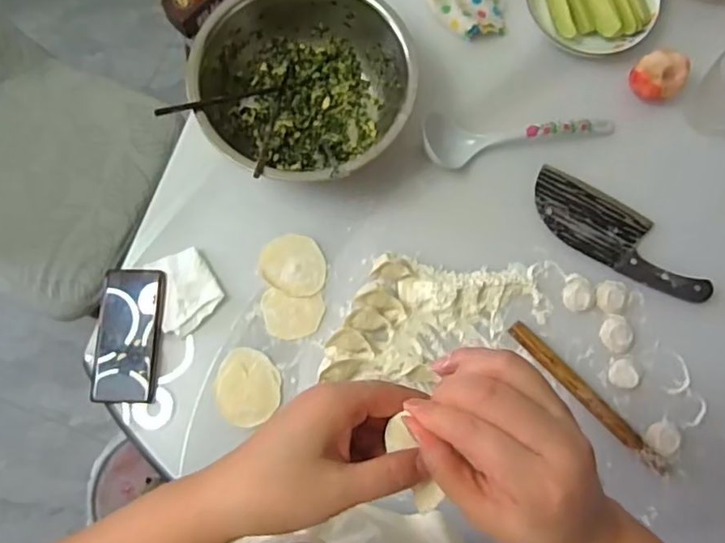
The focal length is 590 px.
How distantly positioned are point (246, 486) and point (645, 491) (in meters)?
0.576

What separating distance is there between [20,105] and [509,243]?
94.2 cm

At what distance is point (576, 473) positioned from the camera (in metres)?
0.273

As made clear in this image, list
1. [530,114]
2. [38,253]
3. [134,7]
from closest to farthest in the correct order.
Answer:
[530,114], [38,253], [134,7]

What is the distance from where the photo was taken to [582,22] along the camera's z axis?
0.818 metres

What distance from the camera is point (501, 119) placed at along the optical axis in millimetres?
778

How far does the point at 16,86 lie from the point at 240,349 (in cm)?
77.6

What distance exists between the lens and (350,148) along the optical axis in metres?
0.796

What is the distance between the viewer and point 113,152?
1.115 meters

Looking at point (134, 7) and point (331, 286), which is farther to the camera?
point (134, 7)

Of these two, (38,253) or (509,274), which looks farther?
(38,253)

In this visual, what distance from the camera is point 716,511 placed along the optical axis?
68.9 centimetres

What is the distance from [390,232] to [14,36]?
0.869 metres

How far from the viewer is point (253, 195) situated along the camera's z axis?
2.519 feet

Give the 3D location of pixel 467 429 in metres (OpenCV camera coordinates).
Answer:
(0.050, 0.075, 0.283)

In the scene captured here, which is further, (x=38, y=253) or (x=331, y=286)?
(x=38, y=253)

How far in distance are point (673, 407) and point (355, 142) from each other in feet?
1.701

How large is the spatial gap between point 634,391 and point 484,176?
325 millimetres

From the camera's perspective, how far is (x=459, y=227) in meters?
0.772

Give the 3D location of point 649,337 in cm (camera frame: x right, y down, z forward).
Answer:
(35.5, 8.1, 73.6)

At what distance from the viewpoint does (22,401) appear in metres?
1.559

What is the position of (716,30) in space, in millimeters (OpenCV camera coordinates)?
(505, -344, 848)

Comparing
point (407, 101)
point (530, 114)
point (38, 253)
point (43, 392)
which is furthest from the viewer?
point (43, 392)
